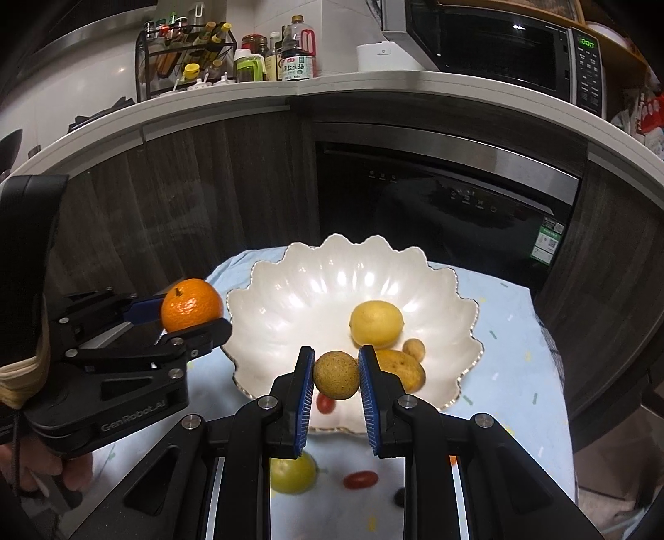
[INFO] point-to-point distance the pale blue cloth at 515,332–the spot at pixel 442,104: 15.5 inches
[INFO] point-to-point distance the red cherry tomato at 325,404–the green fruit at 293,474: 3.1 inches
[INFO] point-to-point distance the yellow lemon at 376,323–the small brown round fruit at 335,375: 6.4 inches
